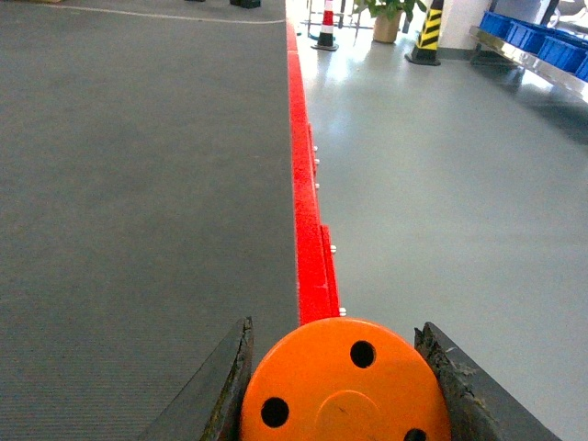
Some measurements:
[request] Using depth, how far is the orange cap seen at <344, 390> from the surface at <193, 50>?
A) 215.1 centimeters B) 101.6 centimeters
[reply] B
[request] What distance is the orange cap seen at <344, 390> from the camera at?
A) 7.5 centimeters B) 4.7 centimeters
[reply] A
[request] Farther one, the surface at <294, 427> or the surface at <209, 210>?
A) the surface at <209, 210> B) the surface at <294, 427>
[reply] A
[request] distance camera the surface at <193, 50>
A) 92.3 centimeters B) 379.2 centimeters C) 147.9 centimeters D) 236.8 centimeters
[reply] A
